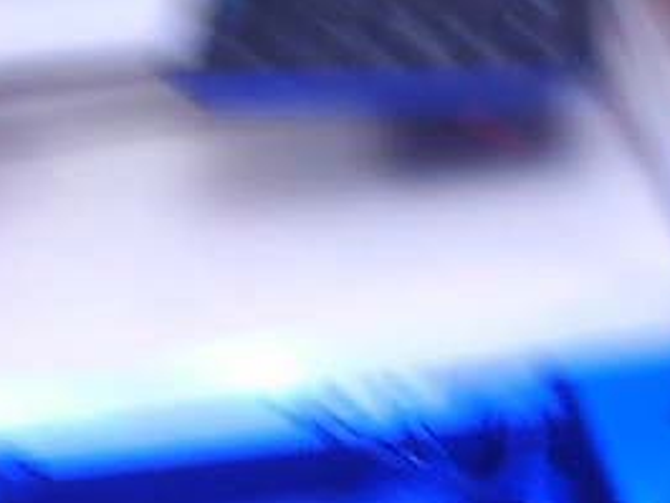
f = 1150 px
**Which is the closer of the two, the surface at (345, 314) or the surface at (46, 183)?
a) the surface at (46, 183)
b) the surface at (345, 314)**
b

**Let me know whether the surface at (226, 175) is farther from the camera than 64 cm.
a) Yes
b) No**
b

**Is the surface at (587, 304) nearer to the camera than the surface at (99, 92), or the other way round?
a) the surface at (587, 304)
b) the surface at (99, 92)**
a

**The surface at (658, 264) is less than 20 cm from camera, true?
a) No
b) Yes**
a

